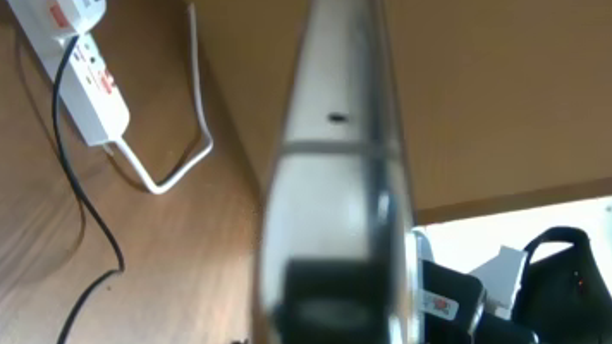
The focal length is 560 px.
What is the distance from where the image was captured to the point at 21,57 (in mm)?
470

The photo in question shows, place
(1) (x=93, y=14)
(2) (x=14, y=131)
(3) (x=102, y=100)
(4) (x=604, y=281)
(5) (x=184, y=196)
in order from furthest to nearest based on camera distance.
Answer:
1. (5) (x=184, y=196)
2. (3) (x=102, y=100)
3. (1) (x=93, y=14)
4. (2) (x=14, y=131)
5. (4) (x=604, y=281)

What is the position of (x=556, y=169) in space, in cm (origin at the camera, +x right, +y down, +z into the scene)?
(44.0, -0.5, 94.8)

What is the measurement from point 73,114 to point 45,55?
5.5cm

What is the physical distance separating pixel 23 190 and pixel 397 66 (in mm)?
597

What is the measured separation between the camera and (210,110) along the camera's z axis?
0.862 m

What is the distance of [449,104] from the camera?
0.902 m

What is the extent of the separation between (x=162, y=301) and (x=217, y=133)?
1.118 ft

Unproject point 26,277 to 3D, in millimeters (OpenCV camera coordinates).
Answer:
(-200, 76, 416)

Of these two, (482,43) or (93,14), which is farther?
(482,43)

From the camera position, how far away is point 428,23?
834mm

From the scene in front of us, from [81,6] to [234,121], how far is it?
502 millimetres

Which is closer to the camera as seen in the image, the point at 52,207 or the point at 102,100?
the point at 52,207

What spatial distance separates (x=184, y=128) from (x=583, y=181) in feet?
2.239

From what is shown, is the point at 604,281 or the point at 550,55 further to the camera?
the point at 550,55

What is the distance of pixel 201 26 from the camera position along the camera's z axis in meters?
0.888

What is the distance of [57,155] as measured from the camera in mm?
485

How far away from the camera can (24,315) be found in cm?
40.6

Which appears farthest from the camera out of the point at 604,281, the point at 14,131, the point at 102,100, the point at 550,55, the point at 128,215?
the point at 550,55

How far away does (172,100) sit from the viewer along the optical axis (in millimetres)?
736

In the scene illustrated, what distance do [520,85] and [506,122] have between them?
0.070 metres

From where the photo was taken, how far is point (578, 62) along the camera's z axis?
2.758 ft

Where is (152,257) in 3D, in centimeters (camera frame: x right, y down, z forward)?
(-15.8, 8.8, 59.3)
